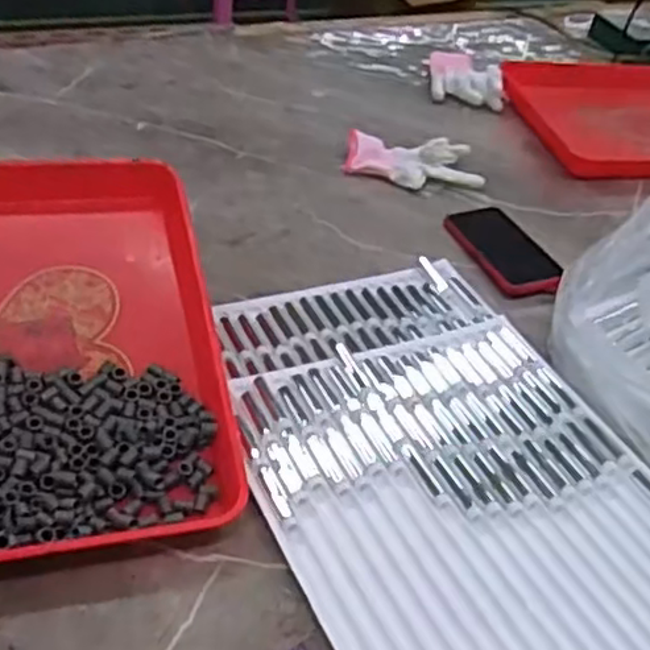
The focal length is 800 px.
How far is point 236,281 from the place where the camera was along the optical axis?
0.870 m

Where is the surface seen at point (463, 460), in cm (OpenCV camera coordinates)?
(11.7, 11.5, 66.2)

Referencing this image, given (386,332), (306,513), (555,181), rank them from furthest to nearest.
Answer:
(555,181) > (386,332) > (306,513)

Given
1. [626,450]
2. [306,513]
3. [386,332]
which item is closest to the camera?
[306,513]

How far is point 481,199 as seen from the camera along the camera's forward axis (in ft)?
3.417

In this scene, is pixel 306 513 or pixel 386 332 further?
pixel 386 332

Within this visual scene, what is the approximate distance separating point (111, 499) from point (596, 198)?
798 millimetres

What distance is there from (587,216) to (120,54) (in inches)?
28.20

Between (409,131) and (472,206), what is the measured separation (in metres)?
0.235

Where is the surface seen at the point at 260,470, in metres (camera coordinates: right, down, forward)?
(-0.051, 0.115, 0.620)

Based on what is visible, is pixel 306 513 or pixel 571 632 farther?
pixel 306 513

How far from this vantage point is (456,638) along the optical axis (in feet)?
1.735

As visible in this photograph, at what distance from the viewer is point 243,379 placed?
0.707 metres

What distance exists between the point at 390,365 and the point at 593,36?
1.135 meters

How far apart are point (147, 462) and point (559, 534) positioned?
329 millimetres

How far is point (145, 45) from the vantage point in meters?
1.294

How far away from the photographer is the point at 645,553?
1.958ft

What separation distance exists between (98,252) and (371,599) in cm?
42.4

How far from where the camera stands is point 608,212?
1063 mm

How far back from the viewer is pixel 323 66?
4.497 ft

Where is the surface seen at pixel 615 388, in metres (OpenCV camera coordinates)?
(0.263, 0.058, 0.717)

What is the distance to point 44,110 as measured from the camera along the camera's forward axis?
1.122m
